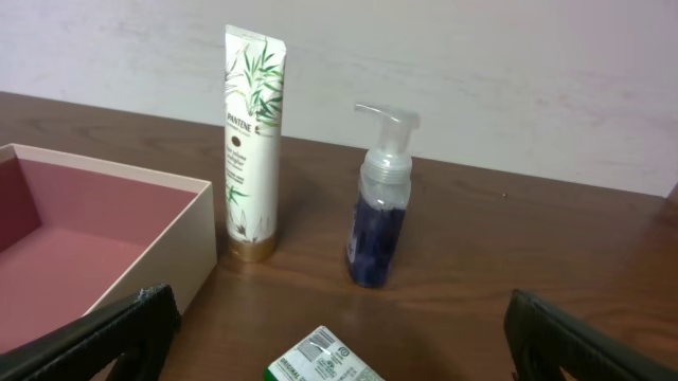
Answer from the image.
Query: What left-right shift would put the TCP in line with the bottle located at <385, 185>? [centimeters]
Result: 3.9 cm to the right
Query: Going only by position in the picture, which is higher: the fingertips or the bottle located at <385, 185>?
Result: the bottle located at <385, 185>
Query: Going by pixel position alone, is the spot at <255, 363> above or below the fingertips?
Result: below
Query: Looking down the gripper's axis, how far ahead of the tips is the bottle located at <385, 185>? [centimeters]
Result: 18.8 cm
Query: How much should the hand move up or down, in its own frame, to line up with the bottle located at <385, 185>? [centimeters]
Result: 4.4 cm down
